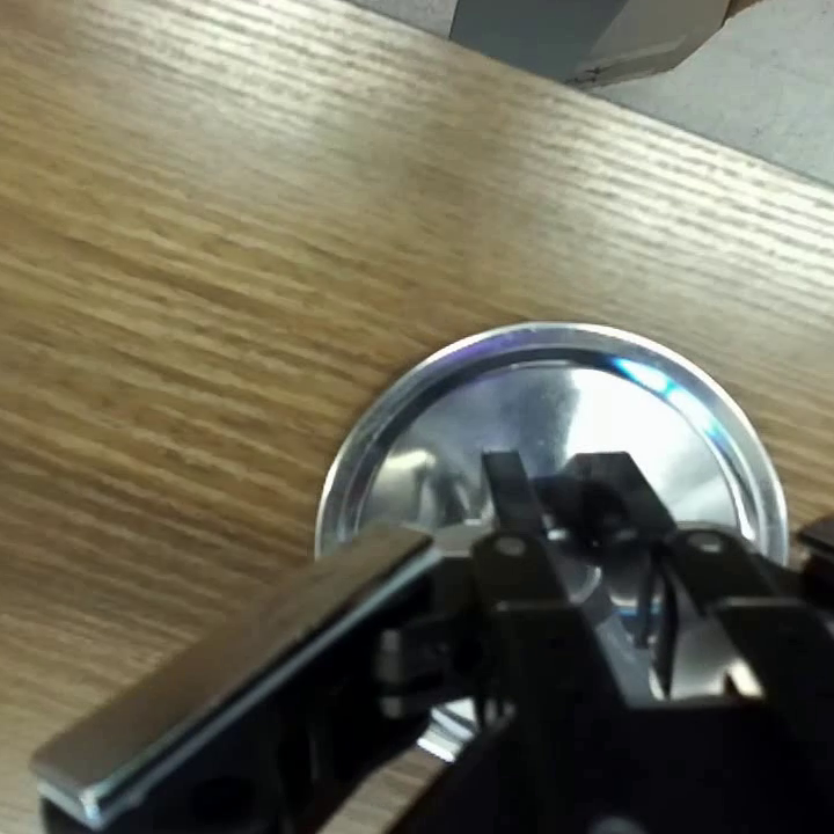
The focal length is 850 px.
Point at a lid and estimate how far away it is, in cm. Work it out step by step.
Position in the image: (426, 445)
Edge pixels: (347, 438), (761, 444)
Span in the image = √((761 - 347)² + (444 - 438)²) = 414 px
Real span ≈ 8.6 cm
Depth = focal length · real span / span in the image = 850 · 8.6 / 414 = 17.7 cm
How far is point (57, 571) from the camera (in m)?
0.18
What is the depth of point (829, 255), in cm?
17.5
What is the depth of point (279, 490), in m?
0.18
